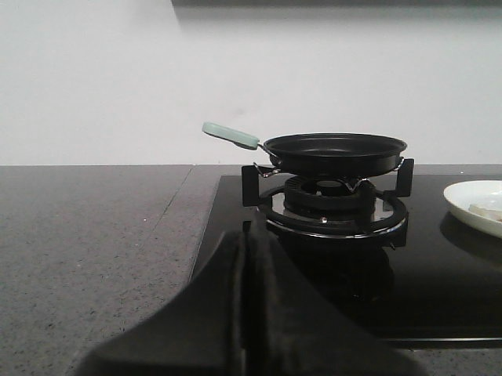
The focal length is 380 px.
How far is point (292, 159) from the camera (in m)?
0.404
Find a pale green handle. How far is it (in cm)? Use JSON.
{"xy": [241, 139], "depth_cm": 39.6}
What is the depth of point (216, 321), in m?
0.069
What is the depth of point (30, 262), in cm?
36.9
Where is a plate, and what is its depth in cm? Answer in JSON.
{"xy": [483, 193], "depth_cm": 50.0}
